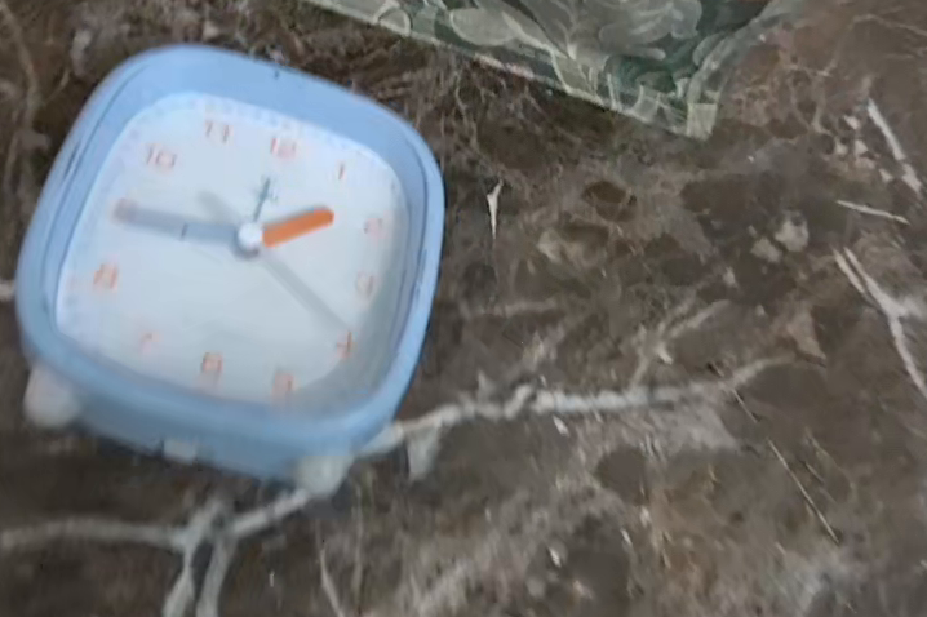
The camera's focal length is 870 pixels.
**Question:** If the clock were shoved to the left across the picture, would it head toward the edge or the middle?
**Answer:** the edge

**Question:** Imagine wiping the image blank with a sideways stroke beginning at the right border. Does the clock vanish ahead of the centre point?
**Answer:** no

